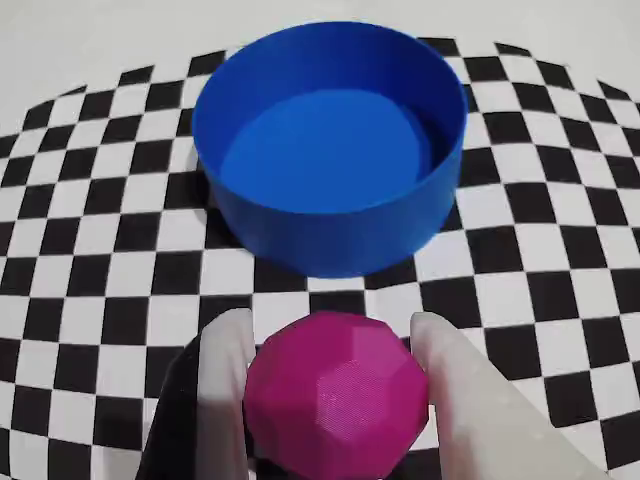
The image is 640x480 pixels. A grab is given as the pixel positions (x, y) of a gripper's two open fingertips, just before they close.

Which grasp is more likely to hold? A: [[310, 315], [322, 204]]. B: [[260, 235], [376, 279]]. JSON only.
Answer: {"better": "A", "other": "finger_hits_object"}

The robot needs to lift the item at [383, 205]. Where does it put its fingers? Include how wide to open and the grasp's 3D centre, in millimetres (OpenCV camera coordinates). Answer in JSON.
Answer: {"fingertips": [[181, 158], [243, 153]], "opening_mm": 26, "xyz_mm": [-59, -32, 212]}

